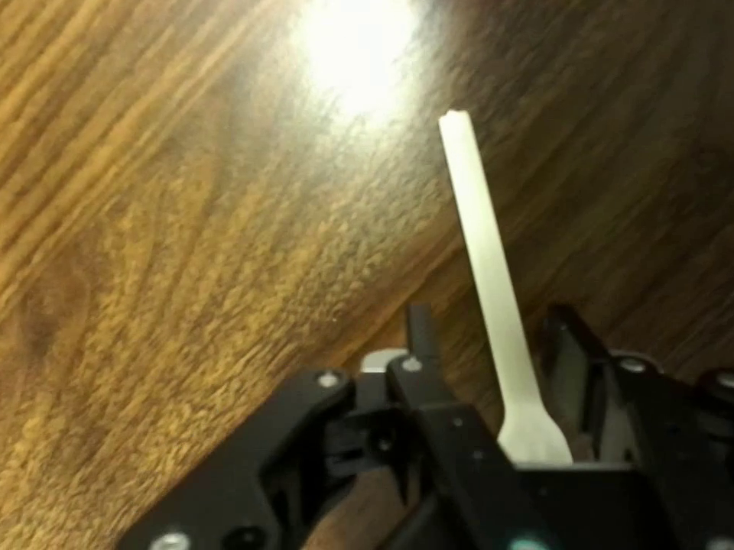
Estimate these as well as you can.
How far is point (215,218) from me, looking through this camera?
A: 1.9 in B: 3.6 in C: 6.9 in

C

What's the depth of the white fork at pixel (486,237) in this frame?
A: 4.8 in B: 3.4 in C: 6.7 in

C

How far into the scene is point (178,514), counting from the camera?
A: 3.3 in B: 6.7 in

A

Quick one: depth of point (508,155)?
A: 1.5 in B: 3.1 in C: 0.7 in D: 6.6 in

D

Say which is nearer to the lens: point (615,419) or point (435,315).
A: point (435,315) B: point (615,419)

B

